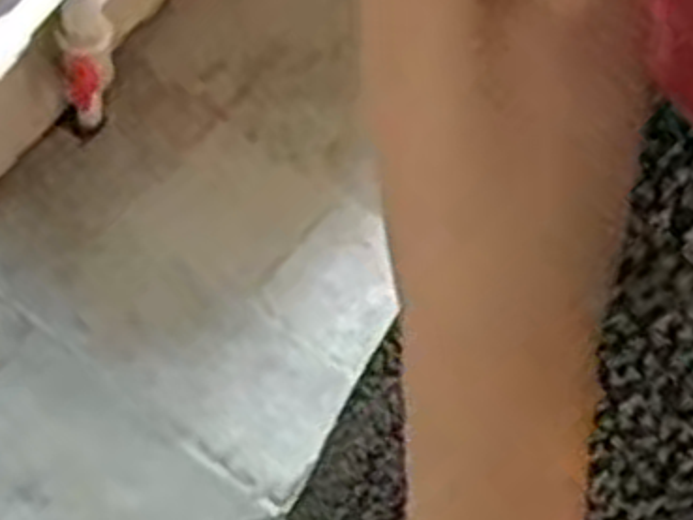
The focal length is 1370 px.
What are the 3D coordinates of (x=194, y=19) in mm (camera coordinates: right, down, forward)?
(-158, -249, 1412)

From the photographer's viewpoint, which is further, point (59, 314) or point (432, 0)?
point (59, 314)

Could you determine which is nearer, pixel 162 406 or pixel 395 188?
pixel 395 188

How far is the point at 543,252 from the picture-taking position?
424 mm

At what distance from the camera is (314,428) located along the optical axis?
1238 millimetres

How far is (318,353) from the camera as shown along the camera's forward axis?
4.182ft

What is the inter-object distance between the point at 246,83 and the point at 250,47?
0.040m

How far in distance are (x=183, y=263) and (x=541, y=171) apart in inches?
37.35

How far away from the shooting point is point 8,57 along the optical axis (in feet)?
3.519

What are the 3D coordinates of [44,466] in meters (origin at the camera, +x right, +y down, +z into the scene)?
(-0.274, 0.187, 1.215)

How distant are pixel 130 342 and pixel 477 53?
37.18 inches

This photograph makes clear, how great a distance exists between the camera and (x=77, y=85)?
133.9cm

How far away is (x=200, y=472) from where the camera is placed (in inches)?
48.15

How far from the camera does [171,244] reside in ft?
4.381

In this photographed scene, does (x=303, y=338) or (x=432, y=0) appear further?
(x=303, y=338)

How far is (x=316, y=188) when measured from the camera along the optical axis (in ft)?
4.502

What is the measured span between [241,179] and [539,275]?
3.165ft

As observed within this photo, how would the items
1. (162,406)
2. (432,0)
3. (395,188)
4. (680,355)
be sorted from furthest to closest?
(162,406), (680,355), (395,188), (432,0)

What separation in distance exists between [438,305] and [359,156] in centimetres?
96.1

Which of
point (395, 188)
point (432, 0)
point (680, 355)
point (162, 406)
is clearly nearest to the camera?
point (432, 0)

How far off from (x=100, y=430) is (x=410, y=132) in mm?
888

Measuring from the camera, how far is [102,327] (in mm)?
1286

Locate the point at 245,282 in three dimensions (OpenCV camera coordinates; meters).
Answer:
(-0.099, 0.022, 1.323)
